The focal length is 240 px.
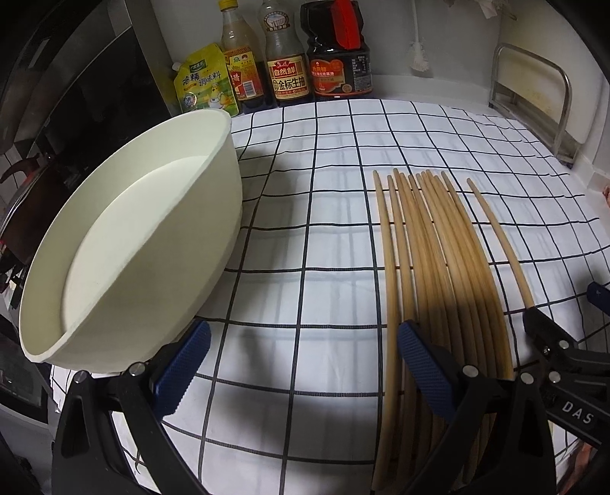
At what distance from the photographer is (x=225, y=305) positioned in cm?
14.7

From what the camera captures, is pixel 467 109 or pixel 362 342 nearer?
pixel 362 342

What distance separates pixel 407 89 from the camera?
1.081 ft

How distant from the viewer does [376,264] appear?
0.481ft

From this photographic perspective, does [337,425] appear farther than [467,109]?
No

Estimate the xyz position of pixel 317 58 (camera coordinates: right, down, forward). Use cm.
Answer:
(2.0, -29.3, 25.4)

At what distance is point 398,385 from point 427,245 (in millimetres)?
94

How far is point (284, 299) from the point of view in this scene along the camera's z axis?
14.4 cm

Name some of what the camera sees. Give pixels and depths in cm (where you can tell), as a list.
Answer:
- bottles (286, 68): 27.8 cm
- cloth (305, 228): 17.4 cm
- bowl (126, 248): 17.3 cm
- single chopstick (509, 255)

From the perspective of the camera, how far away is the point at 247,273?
0.160 m

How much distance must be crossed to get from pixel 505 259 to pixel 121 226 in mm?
359

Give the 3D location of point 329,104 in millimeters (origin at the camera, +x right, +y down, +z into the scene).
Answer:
(35, -212, 276)

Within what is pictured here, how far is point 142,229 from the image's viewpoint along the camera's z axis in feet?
0.597

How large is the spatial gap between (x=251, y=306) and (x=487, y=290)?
15.5 cm

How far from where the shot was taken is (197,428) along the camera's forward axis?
97mm

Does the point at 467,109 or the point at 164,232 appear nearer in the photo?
the point at 164,232

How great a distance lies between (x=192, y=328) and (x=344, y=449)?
0.314 ft

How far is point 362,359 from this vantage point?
11.4 cm
